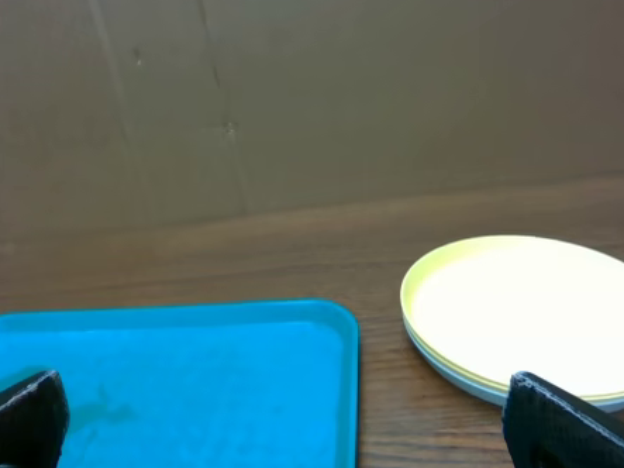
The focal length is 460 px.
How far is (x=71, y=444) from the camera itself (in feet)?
1.046

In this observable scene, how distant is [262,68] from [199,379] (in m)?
0.381

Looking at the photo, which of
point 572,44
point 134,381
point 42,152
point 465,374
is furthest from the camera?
point 42,152

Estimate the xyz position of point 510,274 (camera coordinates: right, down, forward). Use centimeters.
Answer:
(17.0, 3.4, 40.4)

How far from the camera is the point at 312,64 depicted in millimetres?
556

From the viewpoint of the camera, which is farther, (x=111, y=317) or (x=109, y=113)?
(x=109, y=113)

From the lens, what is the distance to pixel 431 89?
0.559 m

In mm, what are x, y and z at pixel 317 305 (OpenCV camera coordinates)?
(4, 62, 404)

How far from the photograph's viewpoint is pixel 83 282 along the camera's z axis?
54.2 centimetres

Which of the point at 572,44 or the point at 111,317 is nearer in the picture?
the point at 111,317

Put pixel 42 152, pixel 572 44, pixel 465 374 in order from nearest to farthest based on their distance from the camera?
1. pixel 465 374
2. pixel 572 44
3. pixel 42 152

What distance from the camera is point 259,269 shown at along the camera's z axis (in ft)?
1.664

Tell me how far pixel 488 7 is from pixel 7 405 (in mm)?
577

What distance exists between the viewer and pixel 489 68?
1.781ft

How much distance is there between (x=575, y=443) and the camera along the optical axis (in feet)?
0.248

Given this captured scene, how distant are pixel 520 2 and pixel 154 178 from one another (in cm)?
50.4

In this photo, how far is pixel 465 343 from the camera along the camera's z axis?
1.148ft

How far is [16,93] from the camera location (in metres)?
0.601

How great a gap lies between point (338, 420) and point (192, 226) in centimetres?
41.0

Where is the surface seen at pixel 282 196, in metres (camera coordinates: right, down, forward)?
(-0.042, -0.052, 0.638)

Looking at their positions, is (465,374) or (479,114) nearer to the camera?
(465,374)

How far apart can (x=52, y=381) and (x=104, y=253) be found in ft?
1.868

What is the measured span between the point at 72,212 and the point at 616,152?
749 millimetres
